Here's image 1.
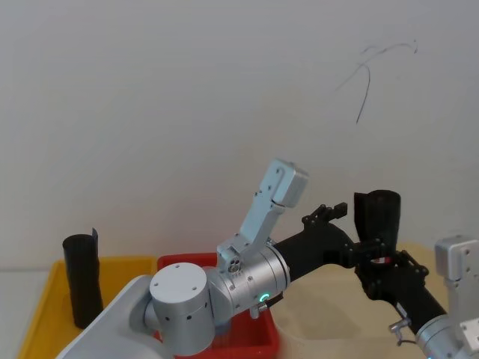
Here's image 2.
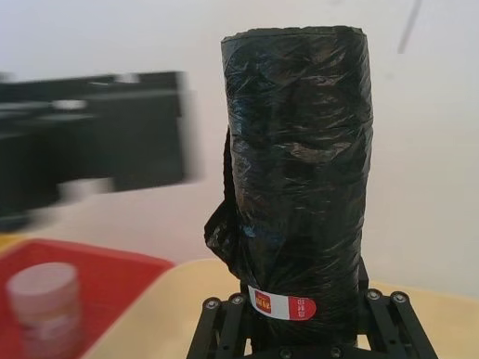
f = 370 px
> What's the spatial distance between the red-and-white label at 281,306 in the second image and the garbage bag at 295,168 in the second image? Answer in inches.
About 2.0 inches
